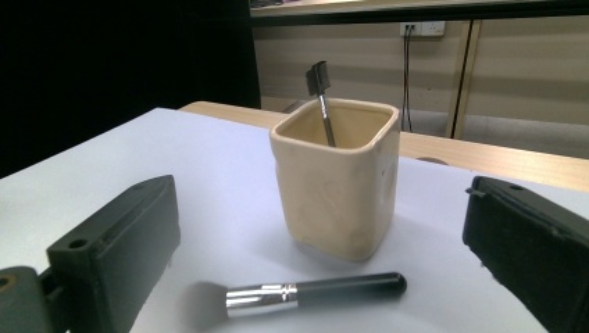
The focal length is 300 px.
[request] I'd like the distance from the camera to the spot at (227, 135).
[reply] 1.6 ft.
[request] Let me check the distance from the spot at (327, 35) to the spot at (563, 305).
[reply] 5.1 ft.
[request] which one closer to camera, the spot at (309, 42) or the spot at (246, 43)?
[reply] The spot at (246, 43).
[request] please estimate depth for the spot at (35, 156)
[reply] 3.4 ft.
